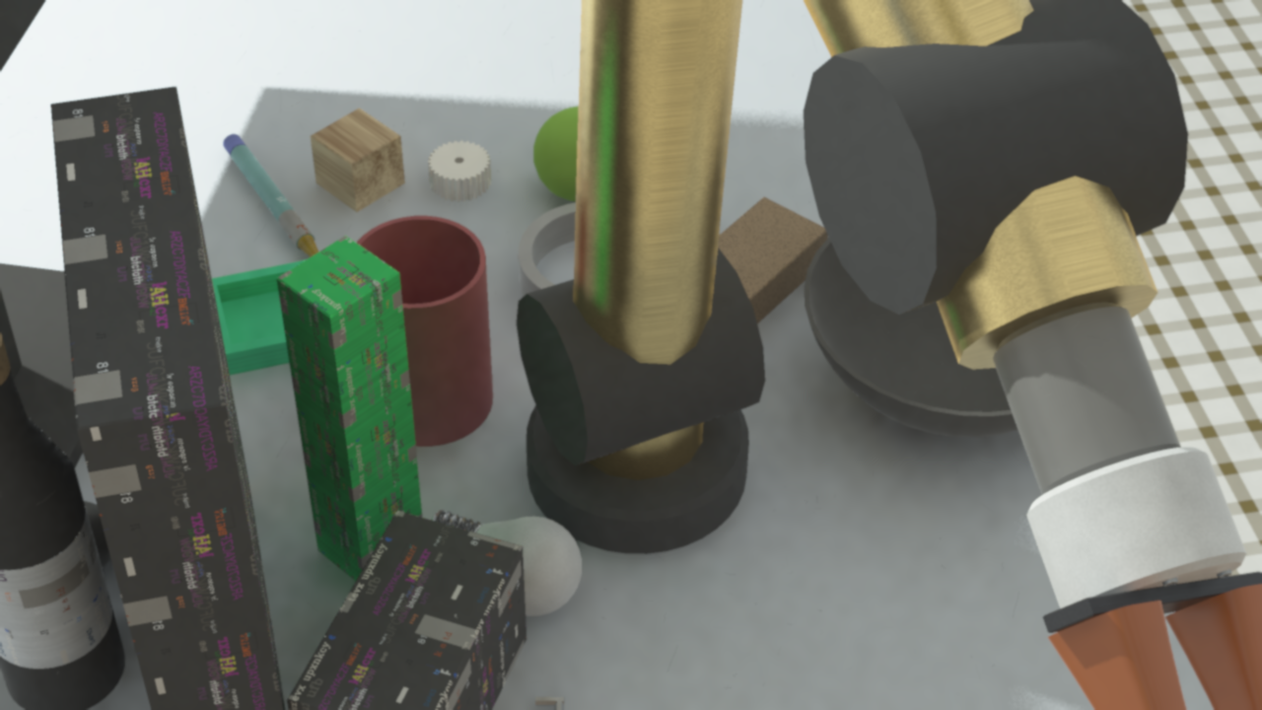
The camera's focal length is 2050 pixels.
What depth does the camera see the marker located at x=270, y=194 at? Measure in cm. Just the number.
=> 129.0
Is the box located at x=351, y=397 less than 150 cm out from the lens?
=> Yes.
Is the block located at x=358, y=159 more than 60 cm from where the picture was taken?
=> Yes.
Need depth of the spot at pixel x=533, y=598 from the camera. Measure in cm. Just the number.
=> 104.1
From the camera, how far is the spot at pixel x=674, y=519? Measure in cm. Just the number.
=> 108.2
